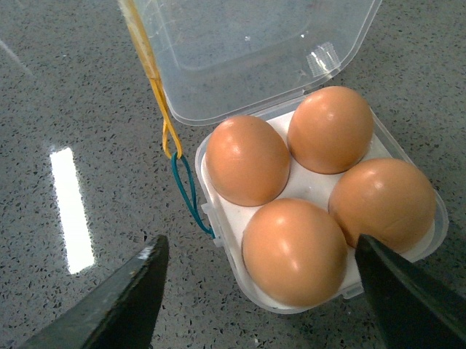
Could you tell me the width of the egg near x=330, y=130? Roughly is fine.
4 cm
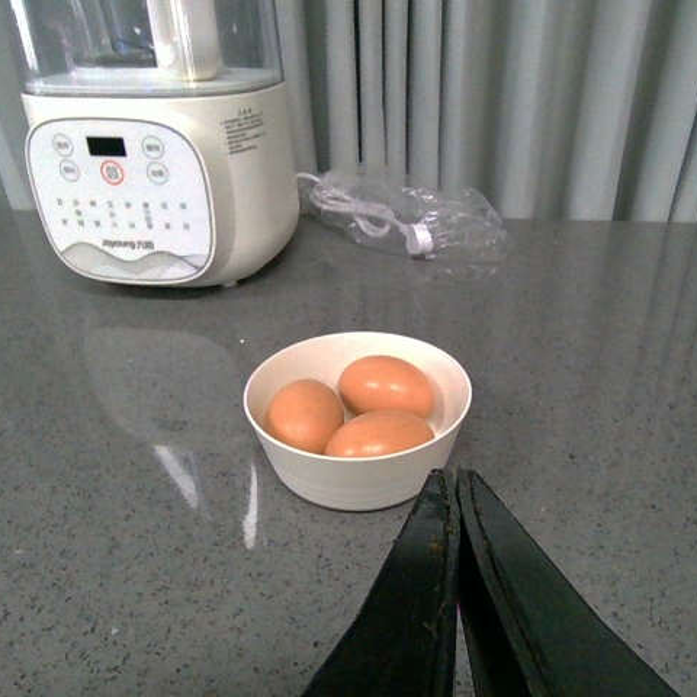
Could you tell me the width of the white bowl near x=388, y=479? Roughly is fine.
11 cm
